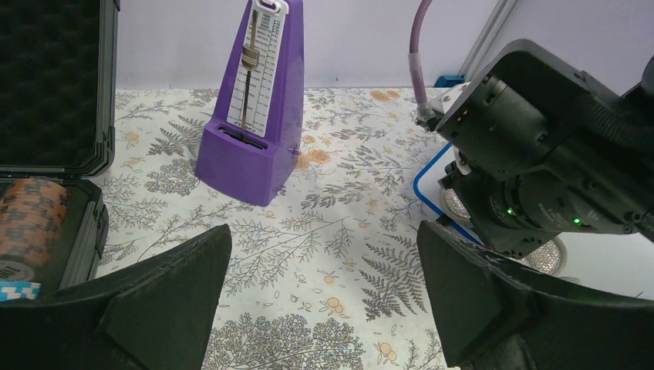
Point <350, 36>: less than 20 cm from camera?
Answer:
no
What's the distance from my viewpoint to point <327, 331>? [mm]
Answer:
285
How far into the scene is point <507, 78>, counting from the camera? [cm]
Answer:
17.8
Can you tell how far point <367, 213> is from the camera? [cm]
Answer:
40.2
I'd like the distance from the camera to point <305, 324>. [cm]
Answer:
28.4
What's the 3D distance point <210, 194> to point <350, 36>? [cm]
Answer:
39.9
